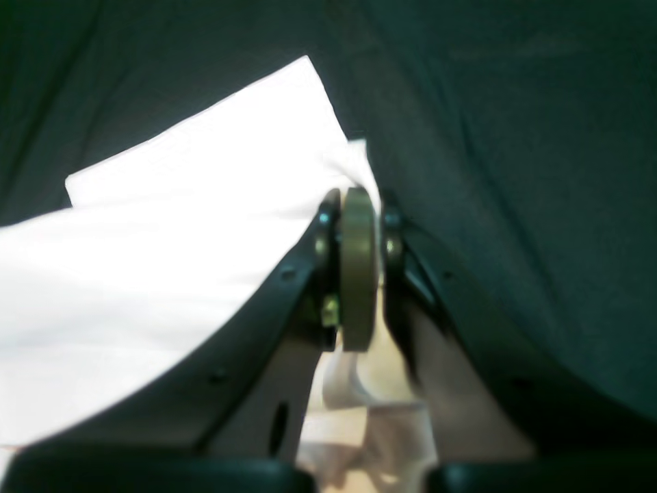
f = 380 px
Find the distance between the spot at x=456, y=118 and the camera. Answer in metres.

It's about 0.21 metres away.

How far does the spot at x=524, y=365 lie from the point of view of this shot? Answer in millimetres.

Estimated at 57 millimetres.

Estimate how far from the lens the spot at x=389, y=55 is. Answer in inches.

Close to 9 inches.

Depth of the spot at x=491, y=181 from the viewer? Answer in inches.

About 8 inches.

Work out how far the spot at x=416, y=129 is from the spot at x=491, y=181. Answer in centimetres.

I'd say 5 centimetres.

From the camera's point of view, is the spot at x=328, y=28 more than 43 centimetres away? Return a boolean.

false

